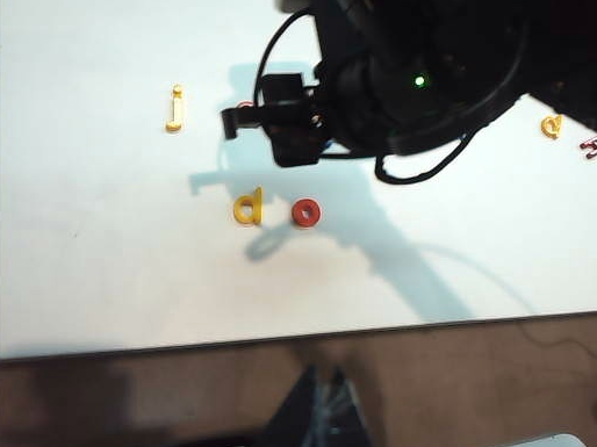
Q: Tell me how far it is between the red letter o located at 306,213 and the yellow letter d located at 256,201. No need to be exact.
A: The straight-line distance between the red letter o located at 306,213 and the yellow letter d located at 256,201 is 45 mm.
